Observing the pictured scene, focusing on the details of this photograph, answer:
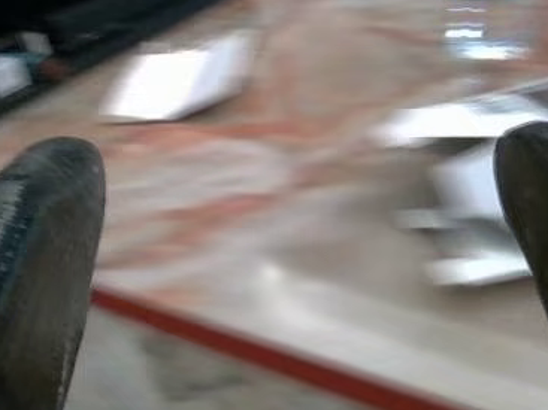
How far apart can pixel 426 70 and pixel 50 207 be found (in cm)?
38.4

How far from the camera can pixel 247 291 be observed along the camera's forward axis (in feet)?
0.82

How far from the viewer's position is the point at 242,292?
0.25 m

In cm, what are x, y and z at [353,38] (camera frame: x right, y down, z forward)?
(6.6, -14.3, 51.9)

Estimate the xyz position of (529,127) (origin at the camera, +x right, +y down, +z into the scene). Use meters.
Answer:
(0.039, -0.012, 0.095)

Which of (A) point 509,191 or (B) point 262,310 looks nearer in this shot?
(A) point 509,191

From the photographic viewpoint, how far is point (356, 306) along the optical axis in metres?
0.23

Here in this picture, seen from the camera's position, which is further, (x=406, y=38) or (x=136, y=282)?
(x=406, y=38)

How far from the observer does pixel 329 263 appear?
25.6 cm

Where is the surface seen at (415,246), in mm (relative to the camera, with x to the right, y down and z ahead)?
(57, 17, 253)

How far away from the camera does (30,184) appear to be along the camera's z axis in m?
0.07

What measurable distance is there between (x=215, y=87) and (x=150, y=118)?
0.174 ft

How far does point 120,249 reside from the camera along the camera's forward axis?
0.30 metres

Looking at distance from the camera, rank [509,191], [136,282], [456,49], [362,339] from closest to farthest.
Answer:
1. [509,191]
2. [362,339]
3. [136,282]
4. [456,49]

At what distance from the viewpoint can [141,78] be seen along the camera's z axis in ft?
1.62

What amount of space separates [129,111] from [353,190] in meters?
0.22

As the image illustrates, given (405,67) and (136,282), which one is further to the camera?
(405,67)

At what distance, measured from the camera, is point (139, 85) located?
48.4cm

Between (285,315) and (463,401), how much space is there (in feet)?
0.24

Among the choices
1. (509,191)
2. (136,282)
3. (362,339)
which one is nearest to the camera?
(509,191)

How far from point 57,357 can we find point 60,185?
2.1cm

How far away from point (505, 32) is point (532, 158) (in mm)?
343

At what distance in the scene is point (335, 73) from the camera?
45.2cm
